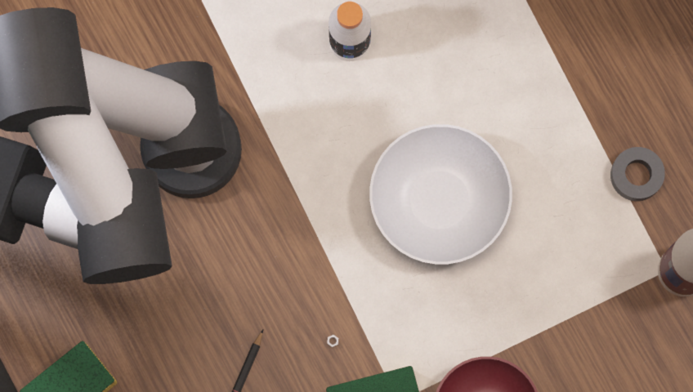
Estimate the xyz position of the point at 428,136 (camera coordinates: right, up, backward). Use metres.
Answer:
(0.098, 0.071, -2.396)

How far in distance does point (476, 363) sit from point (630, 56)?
16.77 inches

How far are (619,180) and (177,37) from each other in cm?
56.4

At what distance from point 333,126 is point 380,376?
1.027 feet

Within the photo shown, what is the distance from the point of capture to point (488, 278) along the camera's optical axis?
7.851 feet

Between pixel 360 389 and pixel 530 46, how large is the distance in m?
0.473

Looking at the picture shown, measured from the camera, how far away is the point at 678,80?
2.438 meters

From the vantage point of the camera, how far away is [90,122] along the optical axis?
1.965 m

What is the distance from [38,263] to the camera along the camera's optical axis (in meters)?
2.399

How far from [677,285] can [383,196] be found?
36.2 cm

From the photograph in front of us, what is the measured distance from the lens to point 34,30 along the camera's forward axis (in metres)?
1.919

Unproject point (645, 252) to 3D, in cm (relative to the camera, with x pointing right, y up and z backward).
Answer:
(35.8, -6.8, -239.8)

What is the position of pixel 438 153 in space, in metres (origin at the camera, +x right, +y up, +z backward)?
(0.111, 0.052, -2.410)

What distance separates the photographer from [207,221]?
7.898 ft

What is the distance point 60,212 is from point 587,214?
0.692m

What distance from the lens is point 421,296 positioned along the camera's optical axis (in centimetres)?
238.9

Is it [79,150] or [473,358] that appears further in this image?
[473,358]

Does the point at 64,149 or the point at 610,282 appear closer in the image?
the point at 64,149

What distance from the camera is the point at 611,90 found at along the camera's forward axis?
2436 mm

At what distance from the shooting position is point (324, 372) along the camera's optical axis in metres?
2.373

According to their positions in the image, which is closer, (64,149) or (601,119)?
(64,149)
